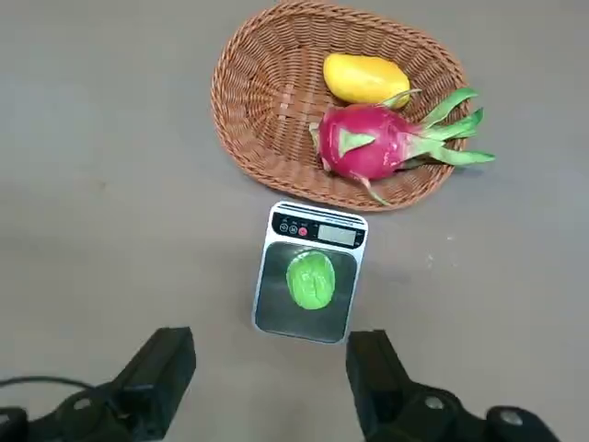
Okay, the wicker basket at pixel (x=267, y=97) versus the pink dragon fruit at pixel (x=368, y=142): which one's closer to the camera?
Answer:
the pink dragon fruit
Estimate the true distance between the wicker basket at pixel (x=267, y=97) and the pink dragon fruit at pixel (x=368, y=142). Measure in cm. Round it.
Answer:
20 cm
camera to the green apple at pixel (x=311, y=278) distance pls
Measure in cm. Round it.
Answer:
46 cm
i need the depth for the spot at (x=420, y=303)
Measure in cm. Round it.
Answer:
56 cm
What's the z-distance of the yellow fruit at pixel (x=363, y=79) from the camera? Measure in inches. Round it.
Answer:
18 in
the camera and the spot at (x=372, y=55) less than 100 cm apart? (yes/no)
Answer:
yes
